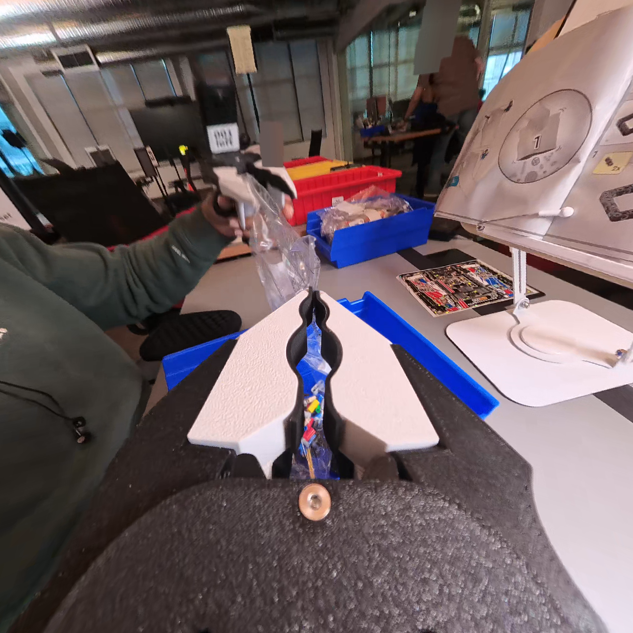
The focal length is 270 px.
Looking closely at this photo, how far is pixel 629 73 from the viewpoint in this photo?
233mm

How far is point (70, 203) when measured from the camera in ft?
3.171

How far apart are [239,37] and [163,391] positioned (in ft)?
12.077

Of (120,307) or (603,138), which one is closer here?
(603,138)

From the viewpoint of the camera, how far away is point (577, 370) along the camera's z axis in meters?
0.337

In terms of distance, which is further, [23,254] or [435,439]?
[23,254]

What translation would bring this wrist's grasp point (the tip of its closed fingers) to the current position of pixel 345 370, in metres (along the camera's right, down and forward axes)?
(0.009, 0.031, -0.069)

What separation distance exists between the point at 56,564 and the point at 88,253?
1.281 ft

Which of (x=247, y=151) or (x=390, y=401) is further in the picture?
(x=247, y=151)

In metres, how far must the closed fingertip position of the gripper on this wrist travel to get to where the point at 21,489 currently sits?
0.330

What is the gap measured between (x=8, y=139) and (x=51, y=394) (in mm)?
7399

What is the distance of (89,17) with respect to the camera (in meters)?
3.852

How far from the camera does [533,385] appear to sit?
0.329 m

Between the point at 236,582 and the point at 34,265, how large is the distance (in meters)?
0.489

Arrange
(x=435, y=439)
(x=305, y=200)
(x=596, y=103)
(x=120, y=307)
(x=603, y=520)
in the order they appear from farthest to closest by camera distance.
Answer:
(x=305, y=200), (x=120, y=307), (x=596, y=103), (x=603, y=520), (x=435, y=439)

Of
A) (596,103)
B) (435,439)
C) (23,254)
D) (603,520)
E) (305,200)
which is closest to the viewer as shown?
(435,439)

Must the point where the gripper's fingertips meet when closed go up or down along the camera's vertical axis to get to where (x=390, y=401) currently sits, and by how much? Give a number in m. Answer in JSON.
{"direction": "down", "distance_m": 0.038}

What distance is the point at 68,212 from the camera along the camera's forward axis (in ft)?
3.120

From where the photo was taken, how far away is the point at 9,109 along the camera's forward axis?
4.802 meters

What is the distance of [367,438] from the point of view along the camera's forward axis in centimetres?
6.6

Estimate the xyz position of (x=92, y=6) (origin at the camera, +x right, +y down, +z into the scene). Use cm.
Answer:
(-313.2, -433.0, 371.2)

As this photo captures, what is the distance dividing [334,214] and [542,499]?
0.675 metres

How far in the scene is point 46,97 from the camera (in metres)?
4.959

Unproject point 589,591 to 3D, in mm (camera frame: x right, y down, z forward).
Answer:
(197, 198, 191)

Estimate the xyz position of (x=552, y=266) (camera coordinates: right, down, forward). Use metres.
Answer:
(0.522, -0.110, 0.588)

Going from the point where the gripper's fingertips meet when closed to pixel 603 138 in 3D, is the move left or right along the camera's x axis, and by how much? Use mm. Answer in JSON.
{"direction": "right", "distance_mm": 271}

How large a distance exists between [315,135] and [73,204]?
13.573 ft
